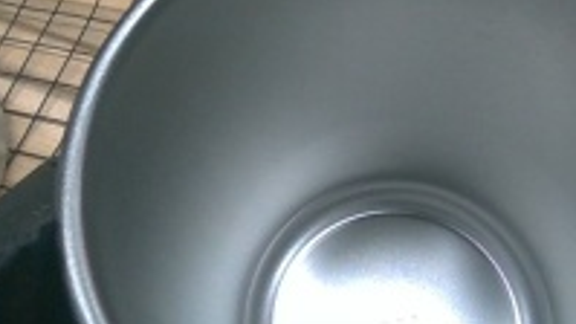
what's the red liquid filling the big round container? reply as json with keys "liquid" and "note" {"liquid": null, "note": "there's no red liquid in it, the container looks empty"}
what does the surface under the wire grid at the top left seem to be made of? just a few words looks like light wood
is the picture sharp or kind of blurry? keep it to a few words kind of blurry and grainy
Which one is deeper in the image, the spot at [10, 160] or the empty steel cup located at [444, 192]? spot at [10, 160]
